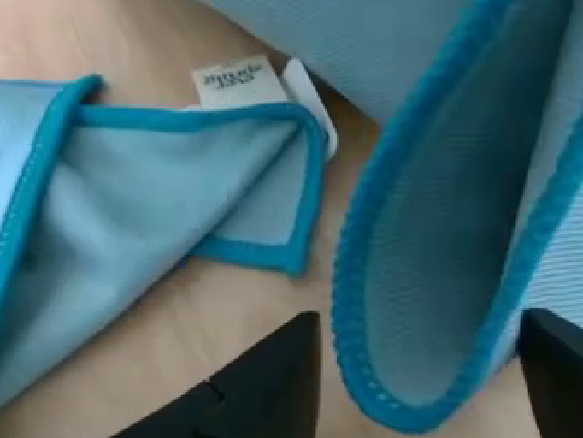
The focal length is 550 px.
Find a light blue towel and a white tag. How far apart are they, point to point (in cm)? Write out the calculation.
Light blue towel: at (16, 201), depth ≈ 13.2 cm
White tag: at (240, 82), depth ≈ 17.1 cm
Difference across the image ≈ 6.0 cm
Depth difference = 17.1 - 13.2 = 3.9 cm
Distance = sqrt(difference across the image^2 + depth difference^2) = sqrt(6.0^2 + 3.9^2) = 7.2 cm
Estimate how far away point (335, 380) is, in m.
0.135
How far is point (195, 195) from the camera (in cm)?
14.7
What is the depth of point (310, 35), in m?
0.143
